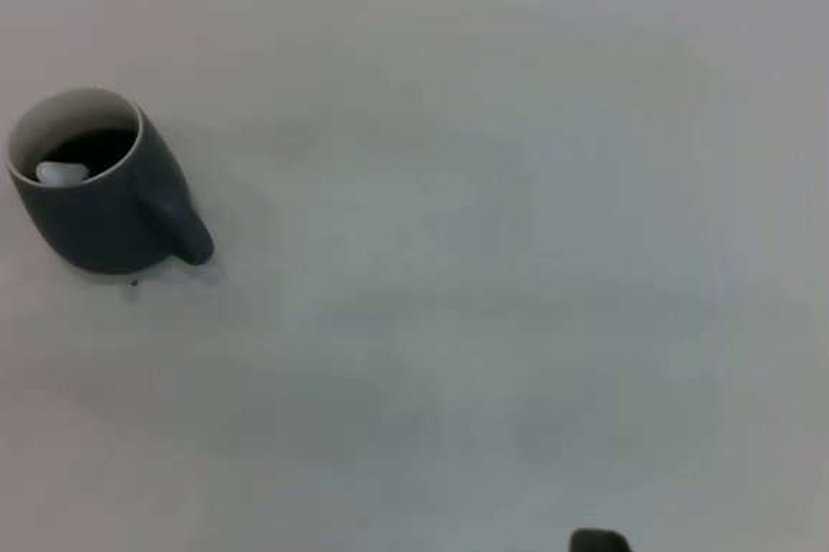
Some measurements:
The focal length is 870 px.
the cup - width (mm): 91
